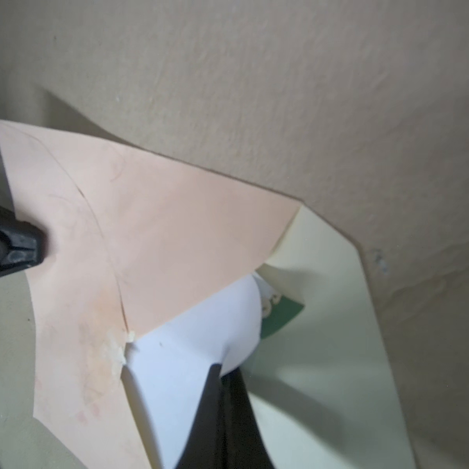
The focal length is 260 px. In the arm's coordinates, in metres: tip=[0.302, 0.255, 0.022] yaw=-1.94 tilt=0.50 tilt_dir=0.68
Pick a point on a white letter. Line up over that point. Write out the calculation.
White letter: at (194, 341)
Going straight down, the gripper lands at: (227, 371)
Error right in the image ≈ -0.012 m
Error up in the image ≈ 0.011 m
Image right, in the arm's axes = (cos(yaw), sin(yaw)) = (cos(-1.94), sin(-1.94)) = (-0.361, -0.933)
Image up, in the arm's axes = (-sin(yaw), cos(yaw)) = (0.933, -0.361)
Move = error right × image right + error up × image up = -0.012 × (-0.361, -0.933) + 0.011 × (0.933, -0.361) = (0.015, 0.007) m
Goal = tip + move = (0.302, 0.255) + (0.015, 0.007) = (0.317, 0.262) m
Distance to move = √(0.015² + 0.007²) = 0.017 m
Already lined up (within 0.02 m)? 0.017 < 0.02, so yes
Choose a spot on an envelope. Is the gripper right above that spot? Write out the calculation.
Envelope: at (156, 227)
Going straight down, the gripper lands at: (227, 371)
Error right in the image ≈ -0.023 m
Error up in the image ≈ 0.052 m
Image right, in the arm's axes = (cos(yaw), sin(yaw)) = (cos(-1.94), sin(-1.94)) = (-0.361, -0.933)
Image up, in the arm's axes = (-sin(yaw), cos(yaw)) = (0.933, -0.361)
Move = error right × image right + error up × image up = -0.023 × (-0.361, -0.933) + 0.052 × (0.933, -0.361) = (0.057, 0.003) m
Goal = tip + move = (0.302, 0.255) + (0.057, 0.003) = (0.359, 0.258) m
Distance to move = √(0.057² + 0.003²) = 0.057 m
Lined up (within 0.02 m)? 0.057 ≥ 0.02, so no
